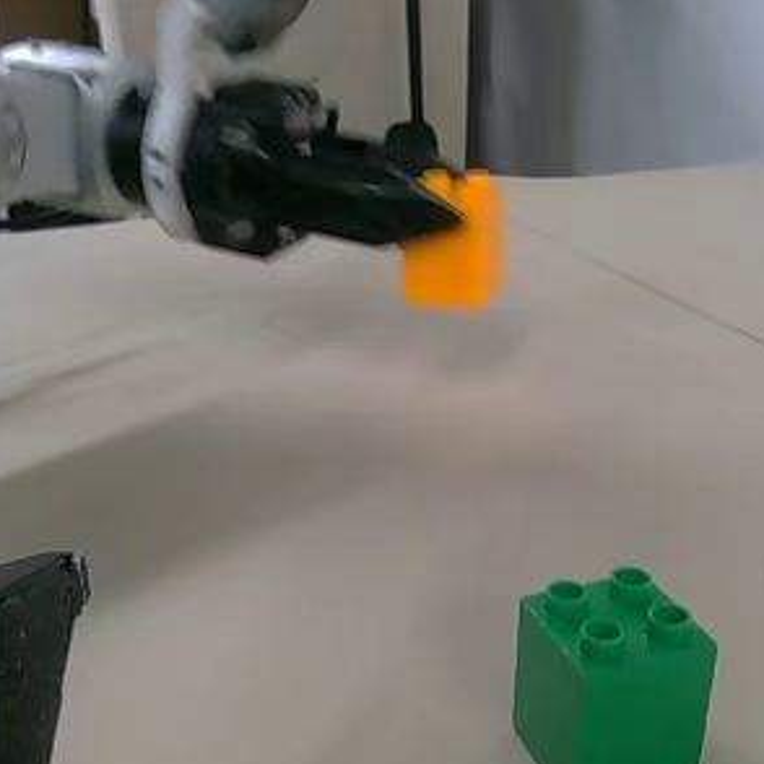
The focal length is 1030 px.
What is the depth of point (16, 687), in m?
0.083
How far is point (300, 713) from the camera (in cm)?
24.9
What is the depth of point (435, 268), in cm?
42.6
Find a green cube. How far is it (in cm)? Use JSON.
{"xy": [617, 663], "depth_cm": 20.8}
